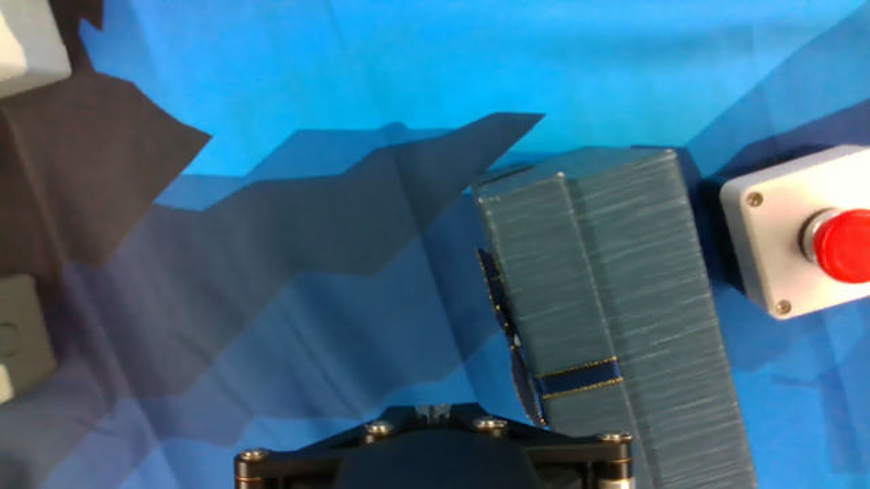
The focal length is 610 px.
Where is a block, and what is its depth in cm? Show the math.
Position in the image: (29, 364)
Endpoints: (28, 276), (28, 389)
Size in the image = 389 − 276 = 113 px
Real size ≈ 7.5 cm
Depth = focal length × real size / size in the image = 610 × 7.5 / 113 = 40.5 cm
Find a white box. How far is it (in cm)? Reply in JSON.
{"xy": [820, 182], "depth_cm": 29.2}
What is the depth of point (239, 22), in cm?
37.2
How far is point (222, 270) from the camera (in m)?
0.406
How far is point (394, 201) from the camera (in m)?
0.384
